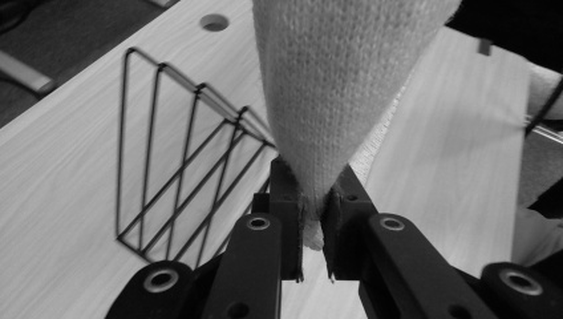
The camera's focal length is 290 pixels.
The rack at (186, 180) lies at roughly 341 millimetres from the camera.
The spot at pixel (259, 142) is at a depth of 376 millimetres.
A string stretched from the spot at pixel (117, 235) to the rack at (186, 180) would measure 91 millimetres.
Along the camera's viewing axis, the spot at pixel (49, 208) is 312 millimetres out.
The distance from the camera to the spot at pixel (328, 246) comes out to 89 millimetres.
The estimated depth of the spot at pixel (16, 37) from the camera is 1298 millimetres.
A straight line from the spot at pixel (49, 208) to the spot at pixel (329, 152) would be 358 millimetres long.
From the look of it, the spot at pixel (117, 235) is 302 millimetres from the camera.
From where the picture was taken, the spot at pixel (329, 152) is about 79 millimetres away.
